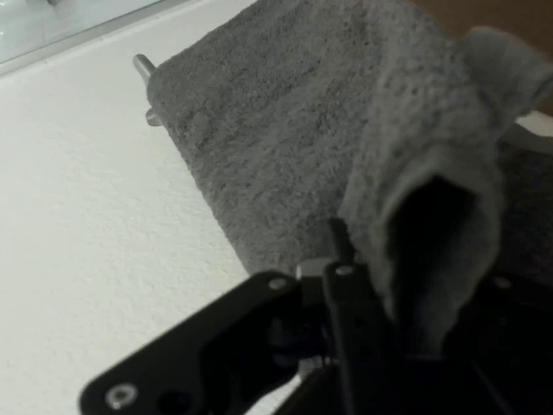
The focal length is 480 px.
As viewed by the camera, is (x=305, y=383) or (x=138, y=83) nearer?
(x=305, y=383)

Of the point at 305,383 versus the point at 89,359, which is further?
the point at 89,359

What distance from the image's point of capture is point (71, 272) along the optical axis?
39.2 centimetres

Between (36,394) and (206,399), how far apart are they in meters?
0.279

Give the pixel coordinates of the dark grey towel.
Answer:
(271, 115)

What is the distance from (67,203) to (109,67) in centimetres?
35.4

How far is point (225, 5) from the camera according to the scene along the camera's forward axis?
0.826 metres

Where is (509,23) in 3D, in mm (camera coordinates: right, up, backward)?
(179, 142, -367)

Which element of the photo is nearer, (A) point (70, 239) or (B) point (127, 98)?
(A) point (70, 239)

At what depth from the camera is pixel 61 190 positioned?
1.624 ft

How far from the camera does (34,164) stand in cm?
55.2

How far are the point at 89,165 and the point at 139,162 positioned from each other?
6.5cm

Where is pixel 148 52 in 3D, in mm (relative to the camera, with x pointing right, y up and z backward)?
(-202, 245, -749)

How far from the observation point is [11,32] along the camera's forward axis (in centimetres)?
84.3

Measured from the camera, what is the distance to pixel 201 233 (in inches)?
15.14

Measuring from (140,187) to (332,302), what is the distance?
15.20 inches

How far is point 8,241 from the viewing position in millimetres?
444

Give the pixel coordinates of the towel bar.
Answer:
(143, 68)

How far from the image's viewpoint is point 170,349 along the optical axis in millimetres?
96
